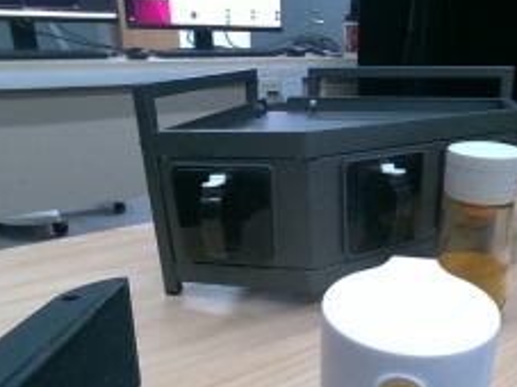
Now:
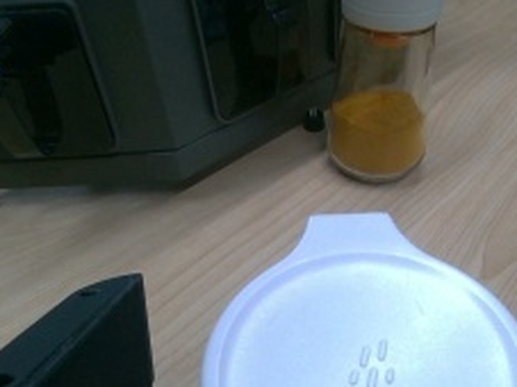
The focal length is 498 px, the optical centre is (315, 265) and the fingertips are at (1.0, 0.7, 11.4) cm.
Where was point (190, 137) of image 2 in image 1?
[323, 263]
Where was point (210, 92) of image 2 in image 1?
[344, 234]
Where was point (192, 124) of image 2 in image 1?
[327, 253]
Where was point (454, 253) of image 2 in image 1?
out of view
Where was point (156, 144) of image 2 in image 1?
[298, 263]
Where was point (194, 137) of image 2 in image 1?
[327, 263]
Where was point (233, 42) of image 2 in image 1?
[365, 204]
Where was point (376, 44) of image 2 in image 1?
[468, 213]
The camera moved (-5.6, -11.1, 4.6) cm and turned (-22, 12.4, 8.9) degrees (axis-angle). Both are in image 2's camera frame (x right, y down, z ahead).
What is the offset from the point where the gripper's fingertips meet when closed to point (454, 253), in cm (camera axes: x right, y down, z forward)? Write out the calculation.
Same point in image 1: out of view, so can't triangulate
Depth by eye ≈ 35.6 cm
Right of the camera = (x - centre x) × depth / focal length = (454 - 315) × 35.6 / 498 = 9.9 cm
Down from the camera = (y - centre y) × depth / focal length = (253 - 265) × 35.6 / 498 = -0.9 cm
From the fingertips = (right, down, depth) - fingertips = (9.9, -0.9, 35.6) - (1.0, 0.7, 11.4) = (8.9, -1.6, 24.2) cm
Between the fingers? no
